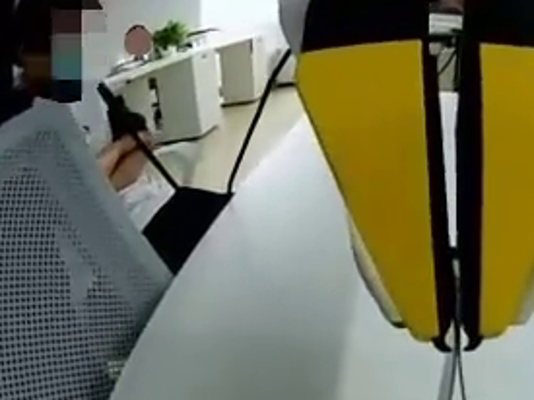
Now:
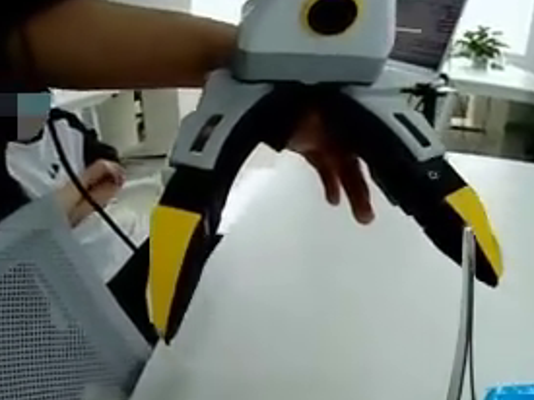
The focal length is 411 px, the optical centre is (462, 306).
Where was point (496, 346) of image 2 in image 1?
out of view
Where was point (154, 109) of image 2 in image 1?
[169, 97]
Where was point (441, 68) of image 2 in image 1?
hidden
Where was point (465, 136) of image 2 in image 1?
hidden
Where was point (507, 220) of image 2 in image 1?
out of view
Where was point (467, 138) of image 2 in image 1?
hidden
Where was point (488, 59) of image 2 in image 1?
hidden
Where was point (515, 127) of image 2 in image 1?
out of view
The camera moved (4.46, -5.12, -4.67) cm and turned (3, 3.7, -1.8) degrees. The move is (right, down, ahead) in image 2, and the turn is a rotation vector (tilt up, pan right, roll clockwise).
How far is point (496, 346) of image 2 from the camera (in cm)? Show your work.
In image 1: out of view, so can't triangulate
Depth: about 34.5 cm
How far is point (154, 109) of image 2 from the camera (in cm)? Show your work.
In image 1: (169, 97)
Lens distortion: too large to triangulate
Depth: about 232.0 cm
